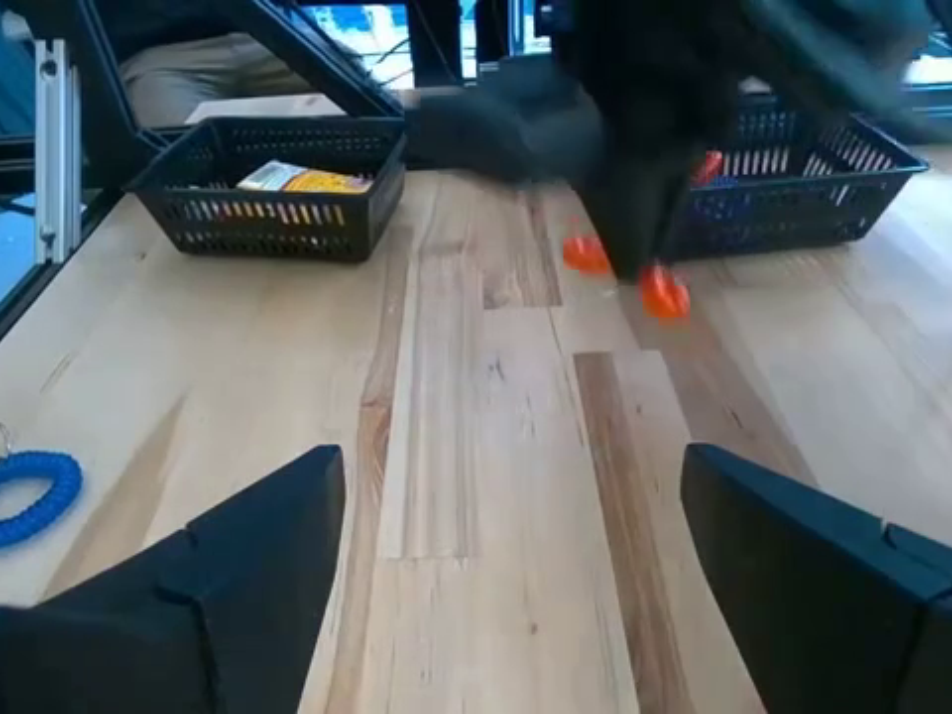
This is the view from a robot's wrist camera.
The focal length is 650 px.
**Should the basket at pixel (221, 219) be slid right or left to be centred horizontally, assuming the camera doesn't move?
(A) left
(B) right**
B

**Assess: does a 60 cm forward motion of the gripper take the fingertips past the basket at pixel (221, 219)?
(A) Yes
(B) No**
A

